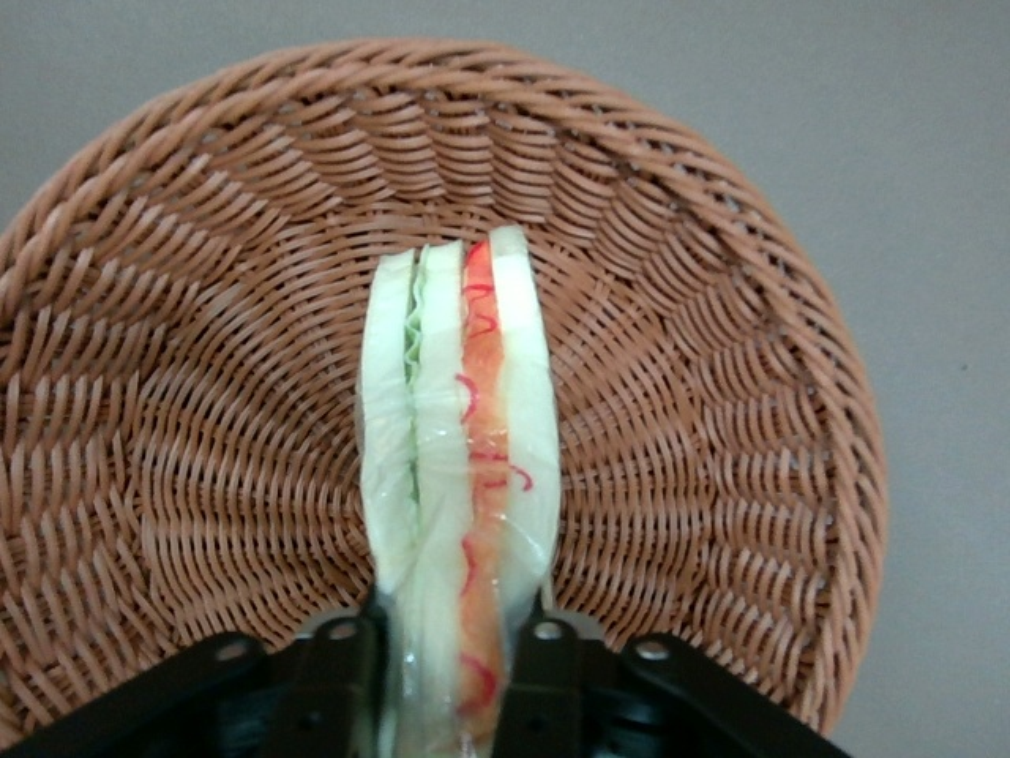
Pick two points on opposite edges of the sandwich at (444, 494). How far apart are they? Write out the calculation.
Real span: about 4.7 cm
Edges: (362, 499), (560, 488)
Span in the image = sqrt((560 - 362)^2 + (499 - 488)^2) = 198 px
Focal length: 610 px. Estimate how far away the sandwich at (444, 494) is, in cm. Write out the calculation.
Distance from the camera = focal length * real span / span in the image = 610 * 4.7 / 198 = 14.5 cm
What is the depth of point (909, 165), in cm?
23.4
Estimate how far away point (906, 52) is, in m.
0.230
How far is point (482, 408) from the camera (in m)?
0.148
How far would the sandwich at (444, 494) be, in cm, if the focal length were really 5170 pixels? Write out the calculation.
Distance from the camera = focal length * real span / span in the image = 5170 * 4.7 / 198 = 122.7 cm
